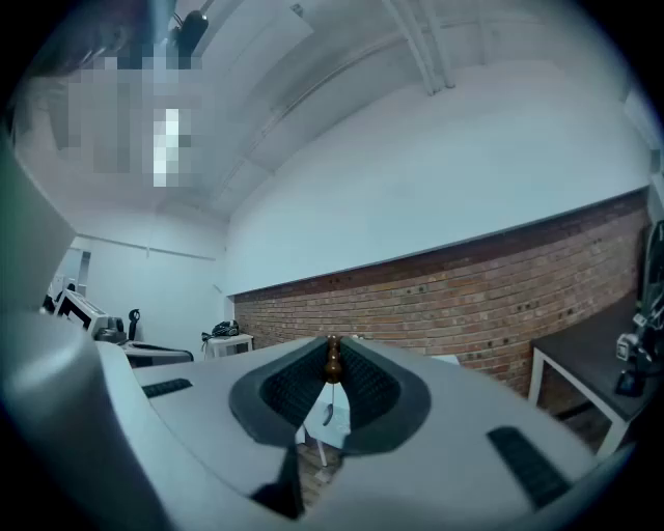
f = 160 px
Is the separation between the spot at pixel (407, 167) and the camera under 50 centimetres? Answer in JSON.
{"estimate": false}

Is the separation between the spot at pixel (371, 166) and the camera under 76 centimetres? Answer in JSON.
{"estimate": false}

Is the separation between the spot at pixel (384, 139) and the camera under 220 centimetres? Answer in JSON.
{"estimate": true}

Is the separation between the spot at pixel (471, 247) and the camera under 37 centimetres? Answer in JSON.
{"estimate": false}

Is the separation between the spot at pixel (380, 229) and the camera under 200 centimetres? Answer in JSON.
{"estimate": true}

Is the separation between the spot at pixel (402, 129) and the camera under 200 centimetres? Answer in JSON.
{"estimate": true}

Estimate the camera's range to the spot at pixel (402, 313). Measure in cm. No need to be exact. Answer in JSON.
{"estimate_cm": 98}

